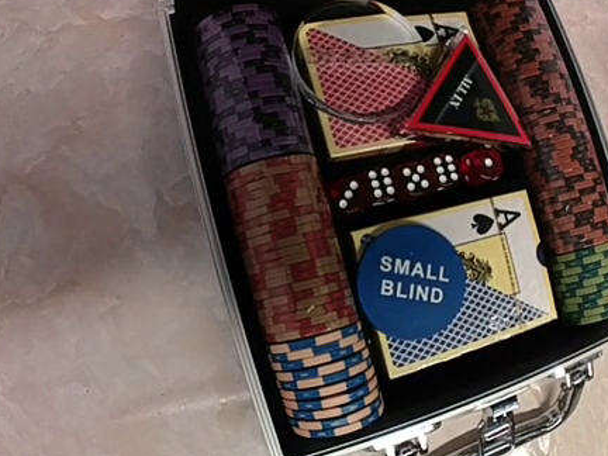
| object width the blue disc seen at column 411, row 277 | 4.8 centimeters. |
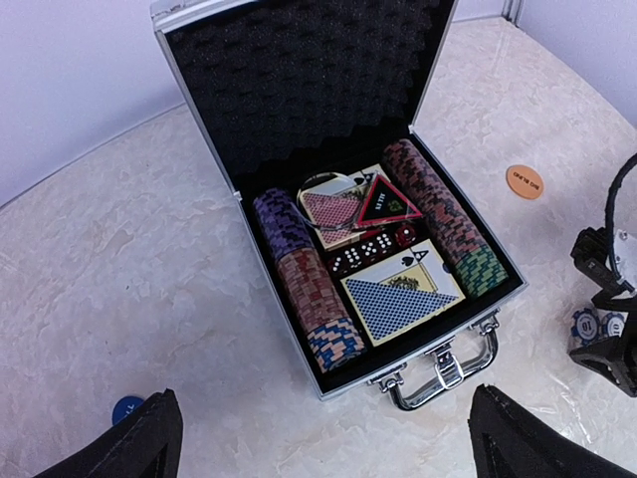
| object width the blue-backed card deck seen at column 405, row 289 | 6.3 centimeters. |
